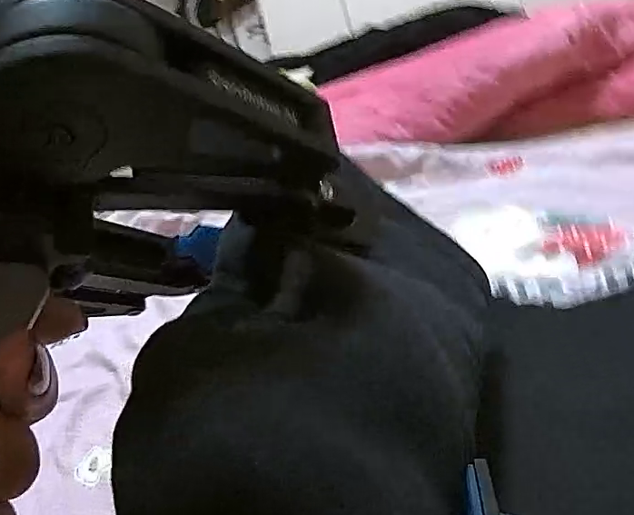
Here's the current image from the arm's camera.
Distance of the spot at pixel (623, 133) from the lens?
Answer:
0.695 m
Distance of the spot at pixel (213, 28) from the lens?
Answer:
3.120 m
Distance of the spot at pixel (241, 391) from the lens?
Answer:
0.096 m
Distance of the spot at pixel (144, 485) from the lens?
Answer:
0.088 m
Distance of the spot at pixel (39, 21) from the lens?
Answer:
0.075 m
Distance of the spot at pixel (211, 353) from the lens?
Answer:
0.106 m
